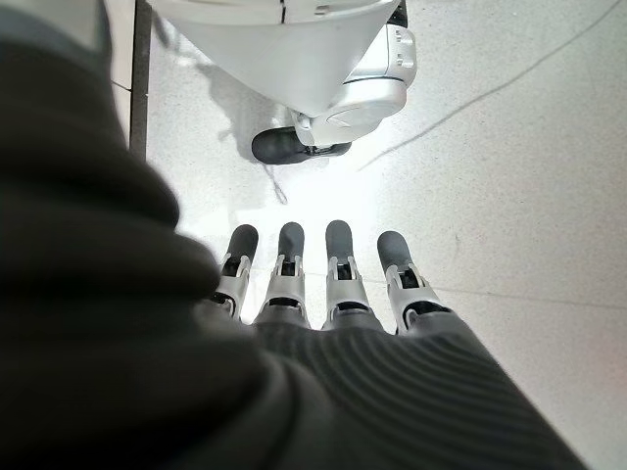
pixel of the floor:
(509, 147)
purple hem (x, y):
no purple hem in this image
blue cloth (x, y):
not in the image
